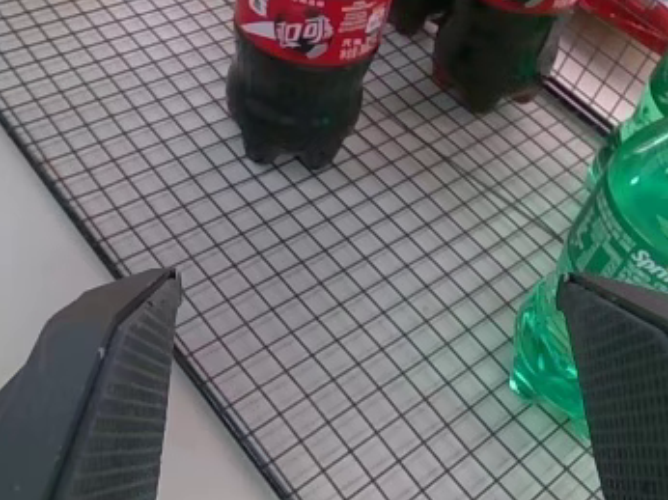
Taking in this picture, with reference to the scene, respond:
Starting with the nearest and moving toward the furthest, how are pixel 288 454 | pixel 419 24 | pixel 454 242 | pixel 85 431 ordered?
1. pixel 85 431
2. pixel 288 454
3. pixel 454 242
4. pixel 419 24

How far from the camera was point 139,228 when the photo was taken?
31.3 cm

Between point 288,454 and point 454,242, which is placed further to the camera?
point 454,242

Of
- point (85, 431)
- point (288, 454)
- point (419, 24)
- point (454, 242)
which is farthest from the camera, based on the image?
point (419, 24)

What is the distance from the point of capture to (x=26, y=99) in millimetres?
347

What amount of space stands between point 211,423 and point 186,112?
6.32 inches

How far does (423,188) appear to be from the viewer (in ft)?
1.182

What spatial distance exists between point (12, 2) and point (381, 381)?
10.83 inches

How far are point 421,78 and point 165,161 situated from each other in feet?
0.498

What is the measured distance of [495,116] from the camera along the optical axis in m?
0.402

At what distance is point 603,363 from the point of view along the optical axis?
0.094 metres

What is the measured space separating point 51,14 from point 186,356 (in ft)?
0.705

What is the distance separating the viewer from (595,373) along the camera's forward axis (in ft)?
0.317

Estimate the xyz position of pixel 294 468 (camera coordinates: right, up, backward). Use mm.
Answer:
(-13, -75, -265)

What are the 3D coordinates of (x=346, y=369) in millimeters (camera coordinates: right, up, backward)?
(5, -45, -293)

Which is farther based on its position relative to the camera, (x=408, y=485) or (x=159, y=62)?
(x=159, y=62)

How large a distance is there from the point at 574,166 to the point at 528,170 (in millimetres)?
27

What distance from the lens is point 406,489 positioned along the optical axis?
10.57 inches

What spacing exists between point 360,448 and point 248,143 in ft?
0.474

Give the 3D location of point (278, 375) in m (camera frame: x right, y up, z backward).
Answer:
(-0.020, -0.047, -0.286)

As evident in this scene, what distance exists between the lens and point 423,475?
0.896ft

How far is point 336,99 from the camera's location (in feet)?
1.051

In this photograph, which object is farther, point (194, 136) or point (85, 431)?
point (194, 136)
